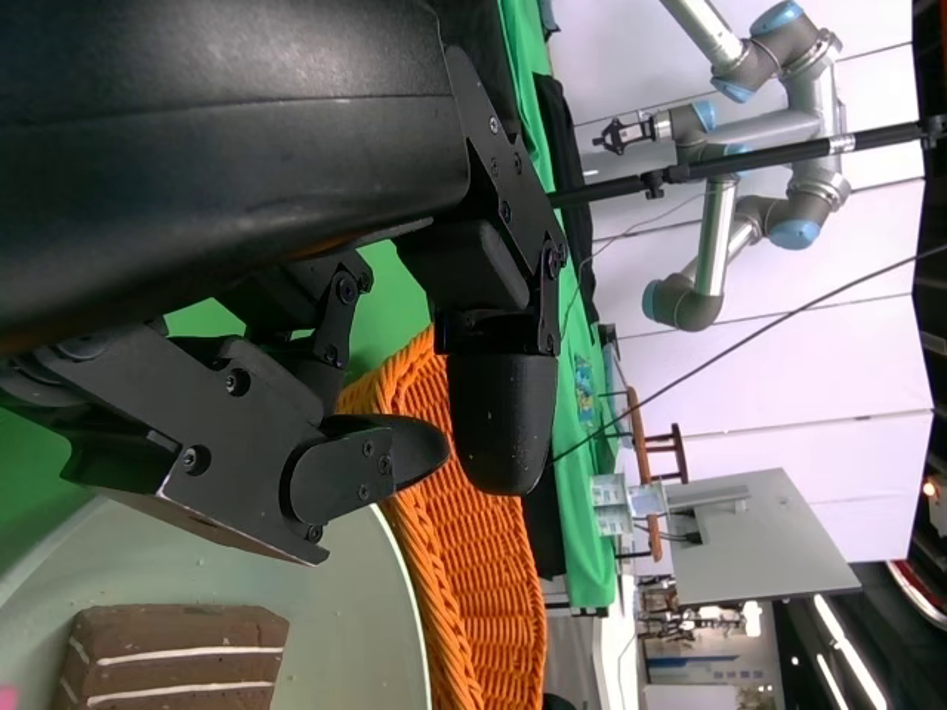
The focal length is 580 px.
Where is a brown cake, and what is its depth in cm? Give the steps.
Location: (163, 657)
Endpoints: (65, 657), (281, 657)
Apparent span = 281 - 65 = 216 px
Physical span: about 7.3 cm
Distance from the camera = focal length * physical span / apparent span = 580 * 7.3 / 216 = 19.6 cm
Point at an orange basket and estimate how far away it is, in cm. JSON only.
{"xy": [462, 536], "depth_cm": 45.8}
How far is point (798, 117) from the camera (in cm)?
145.9
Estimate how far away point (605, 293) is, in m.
1.966
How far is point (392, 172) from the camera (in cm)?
8.1
